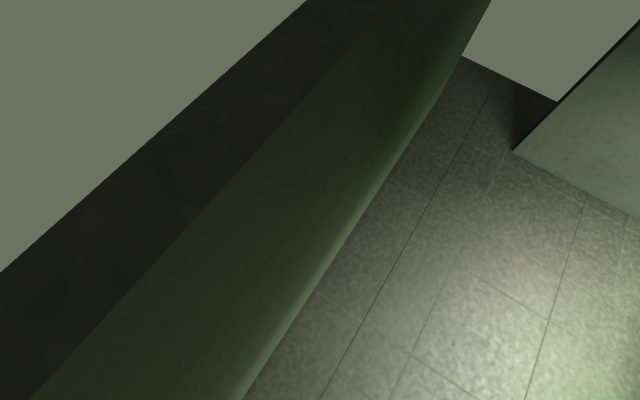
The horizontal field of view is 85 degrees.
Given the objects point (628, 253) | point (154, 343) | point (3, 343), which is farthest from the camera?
point (628, 253)

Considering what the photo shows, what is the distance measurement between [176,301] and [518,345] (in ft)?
10.553

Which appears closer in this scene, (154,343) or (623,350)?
(154,343)

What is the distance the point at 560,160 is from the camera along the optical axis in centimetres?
354.8

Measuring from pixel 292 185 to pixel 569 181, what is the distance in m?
4.010

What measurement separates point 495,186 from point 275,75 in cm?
359.3

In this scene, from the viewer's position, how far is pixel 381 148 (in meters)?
1.713

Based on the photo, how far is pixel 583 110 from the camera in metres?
3.057

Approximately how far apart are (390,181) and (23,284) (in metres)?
3.319

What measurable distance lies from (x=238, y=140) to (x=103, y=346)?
11.09 inches

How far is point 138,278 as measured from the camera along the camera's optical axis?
1.219ft

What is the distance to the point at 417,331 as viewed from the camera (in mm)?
2884

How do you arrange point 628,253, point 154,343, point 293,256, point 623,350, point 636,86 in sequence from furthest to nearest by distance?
1. point 628,253
2. point 623,350
3. point 636,86
4. point 293,256
5. point 154,343

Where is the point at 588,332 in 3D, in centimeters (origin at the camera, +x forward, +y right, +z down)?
(300.0, 230.0, 113.5)

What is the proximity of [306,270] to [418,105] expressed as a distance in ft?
4.232

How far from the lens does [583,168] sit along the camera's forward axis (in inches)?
136.76

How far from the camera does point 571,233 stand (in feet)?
11.216

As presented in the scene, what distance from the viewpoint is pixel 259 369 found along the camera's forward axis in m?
2.490

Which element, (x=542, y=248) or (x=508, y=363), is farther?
(x=542, y=248)

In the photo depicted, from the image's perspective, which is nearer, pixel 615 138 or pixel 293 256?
pixel 293 256

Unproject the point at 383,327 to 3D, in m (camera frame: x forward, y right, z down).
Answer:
(2.875, 0.521, 1.047)

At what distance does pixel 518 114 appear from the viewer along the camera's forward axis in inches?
160.01

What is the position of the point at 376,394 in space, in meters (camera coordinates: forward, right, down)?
(2.653, 0.428, 1.473)
